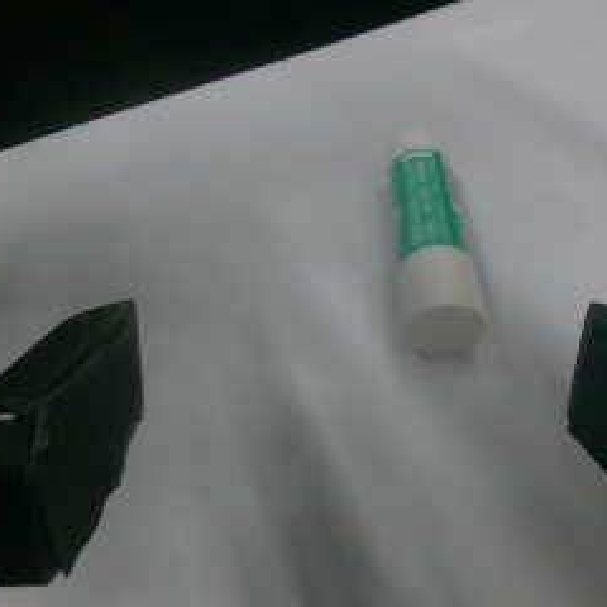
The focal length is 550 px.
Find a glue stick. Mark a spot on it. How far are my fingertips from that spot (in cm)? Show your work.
Where the fingertips would meet: at (343, 335), depth ~ 11.2 cm
Glue stick: at (428, 241), depth ~ 18.0 cm
Ahead = object depth - fingertip depth = 18.0 - 11.2 = 6.8 cm
Right of the fingertips ~ 3.3 cm
Down from the fingertips ~ -2.7 cm
Straight-line distance = sqrt(ahead**2 + right**2 + down**2) = sqrt(6.8**2 + 3.3**2 + (-2.7)**2) = 8.0 cm
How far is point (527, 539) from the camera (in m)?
0.14
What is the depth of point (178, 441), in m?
0.17
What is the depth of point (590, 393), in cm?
9.1
